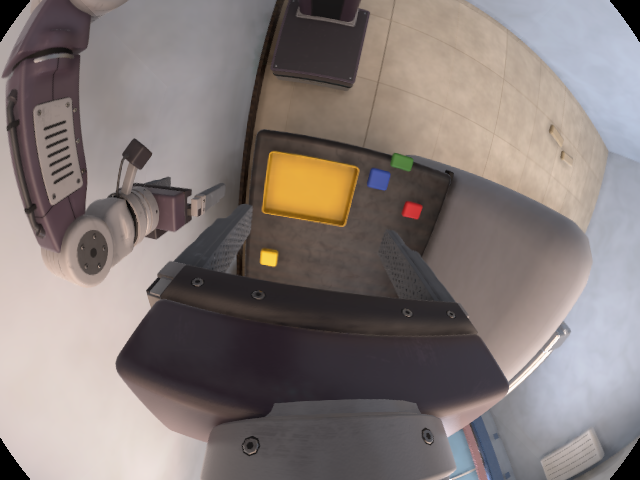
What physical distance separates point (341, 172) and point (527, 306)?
0.515 metres

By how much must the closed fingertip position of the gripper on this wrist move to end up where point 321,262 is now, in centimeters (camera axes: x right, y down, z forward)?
(0.6, 7.5, 48.8)

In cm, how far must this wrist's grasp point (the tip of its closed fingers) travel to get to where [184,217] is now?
19.6

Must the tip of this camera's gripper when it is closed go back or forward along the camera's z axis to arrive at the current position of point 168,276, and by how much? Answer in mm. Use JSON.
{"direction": "back", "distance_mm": 109}

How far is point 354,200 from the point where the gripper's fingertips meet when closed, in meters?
0.425

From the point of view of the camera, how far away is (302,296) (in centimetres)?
7.1

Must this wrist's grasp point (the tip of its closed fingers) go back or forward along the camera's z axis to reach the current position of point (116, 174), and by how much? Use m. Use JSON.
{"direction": "forward", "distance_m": 0.109}

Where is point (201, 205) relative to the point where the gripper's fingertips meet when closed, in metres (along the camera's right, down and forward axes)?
(-0.162, -0.040, 0.096)

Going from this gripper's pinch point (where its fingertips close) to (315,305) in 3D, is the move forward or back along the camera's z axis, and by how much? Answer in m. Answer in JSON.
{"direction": "back", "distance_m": 0.117}

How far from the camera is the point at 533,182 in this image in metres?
1.265

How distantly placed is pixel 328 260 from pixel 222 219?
0.546 meters

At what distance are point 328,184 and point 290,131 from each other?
2.548 ft

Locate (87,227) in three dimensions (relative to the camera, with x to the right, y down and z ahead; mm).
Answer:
(-194, -10, 117)

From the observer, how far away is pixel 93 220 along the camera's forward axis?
0.408 ft

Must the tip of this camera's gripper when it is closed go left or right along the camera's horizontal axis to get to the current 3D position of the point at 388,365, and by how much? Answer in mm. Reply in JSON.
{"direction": "right", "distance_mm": 19}

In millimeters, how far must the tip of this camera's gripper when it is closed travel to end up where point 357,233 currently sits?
460

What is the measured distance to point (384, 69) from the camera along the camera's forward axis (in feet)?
3.254

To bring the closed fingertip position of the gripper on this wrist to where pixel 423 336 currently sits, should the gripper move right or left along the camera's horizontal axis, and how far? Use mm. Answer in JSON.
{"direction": "right", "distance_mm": 34}

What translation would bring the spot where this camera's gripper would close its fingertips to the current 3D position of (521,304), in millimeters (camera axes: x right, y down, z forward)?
(376, 128, 105)

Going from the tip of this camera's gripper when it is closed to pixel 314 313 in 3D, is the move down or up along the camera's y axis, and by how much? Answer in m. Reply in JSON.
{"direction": "down", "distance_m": 0.030}
